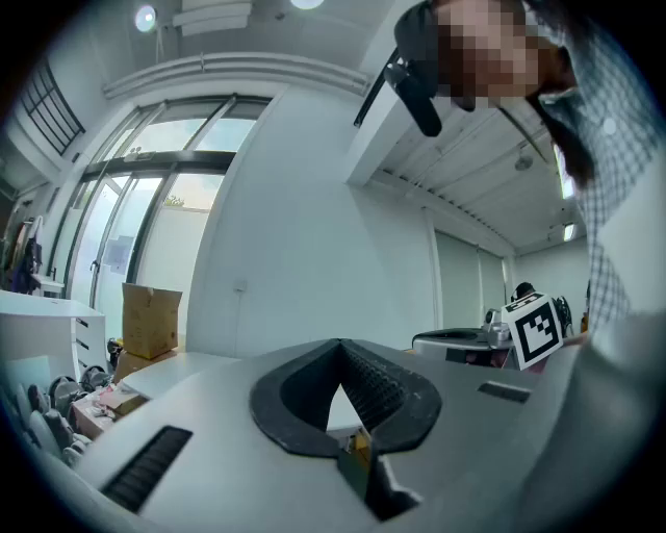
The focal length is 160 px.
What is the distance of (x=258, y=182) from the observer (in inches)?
52.90

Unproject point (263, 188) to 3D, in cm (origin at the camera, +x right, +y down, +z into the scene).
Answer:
(-68.3, -73.4, 134.2)

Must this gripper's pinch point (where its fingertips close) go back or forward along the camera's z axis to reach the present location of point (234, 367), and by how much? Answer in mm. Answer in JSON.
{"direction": "back", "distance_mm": 46}

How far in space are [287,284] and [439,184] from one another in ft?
6.618

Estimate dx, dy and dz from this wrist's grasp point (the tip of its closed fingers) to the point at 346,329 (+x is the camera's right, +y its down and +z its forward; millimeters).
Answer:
(78, 459, 1092)

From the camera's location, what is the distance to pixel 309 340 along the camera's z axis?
1079 mm

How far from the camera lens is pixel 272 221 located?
4.173 ft

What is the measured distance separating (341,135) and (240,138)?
163.9 centimetres

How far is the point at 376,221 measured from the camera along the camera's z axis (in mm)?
1716

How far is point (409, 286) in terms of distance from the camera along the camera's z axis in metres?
1.597

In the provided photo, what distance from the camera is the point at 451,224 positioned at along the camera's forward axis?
2243 mm

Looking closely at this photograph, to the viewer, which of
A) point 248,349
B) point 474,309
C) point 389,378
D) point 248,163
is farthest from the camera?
point 474,309

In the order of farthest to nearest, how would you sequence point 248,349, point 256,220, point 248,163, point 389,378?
point 248,163 > point 256,220 > point 248,349 > point 389,378

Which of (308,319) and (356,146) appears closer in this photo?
(308,319)

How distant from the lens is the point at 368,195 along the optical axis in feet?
5.884

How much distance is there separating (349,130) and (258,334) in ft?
9.117

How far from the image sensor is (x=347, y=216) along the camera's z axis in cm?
158.4

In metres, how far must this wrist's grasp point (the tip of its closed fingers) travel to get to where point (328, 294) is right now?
1.154

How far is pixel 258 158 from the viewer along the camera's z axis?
1437 millimetres

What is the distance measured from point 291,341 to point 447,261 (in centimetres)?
268.4

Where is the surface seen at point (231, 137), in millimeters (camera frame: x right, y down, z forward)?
(-1680, -2072, 1850)

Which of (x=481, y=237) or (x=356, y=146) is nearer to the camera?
(x=356, y=146)

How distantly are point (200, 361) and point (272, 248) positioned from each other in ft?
3.181

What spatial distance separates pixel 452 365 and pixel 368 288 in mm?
1369

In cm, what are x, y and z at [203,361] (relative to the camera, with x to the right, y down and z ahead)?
(-85.7, 62.8, 74.8)

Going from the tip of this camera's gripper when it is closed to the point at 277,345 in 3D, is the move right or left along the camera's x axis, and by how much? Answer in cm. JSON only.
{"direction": "left", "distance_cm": 41.2}

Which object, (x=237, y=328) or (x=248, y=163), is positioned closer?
(x=237, y=328)
